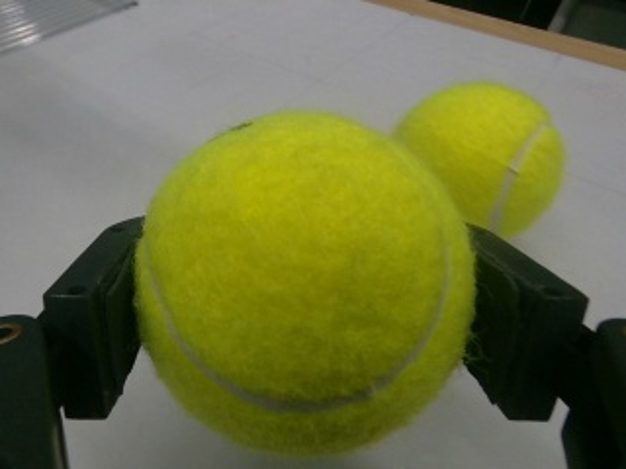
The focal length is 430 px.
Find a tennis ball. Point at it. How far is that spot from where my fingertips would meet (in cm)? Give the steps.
Where the fingertips would meet: pixel (290, 267), depth ≈ 11.2 cm
Tennis ball: pixel (478, 131), depth ≈ 14.6 cm
Forward = object depth − fingertip depth = 14.6 − 11.2 = 3.4 cm
Right of the fingertips ≈ 6.7 cm
Down from the fingertips ≈ -4.4 cm
Total distance = √(forward² + right² + down²) = √(3.4² + 6.7² + (-4.4)²) = 8.7 cm
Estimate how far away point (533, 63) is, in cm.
30.5
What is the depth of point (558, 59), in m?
0.310
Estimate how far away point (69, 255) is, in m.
0.183
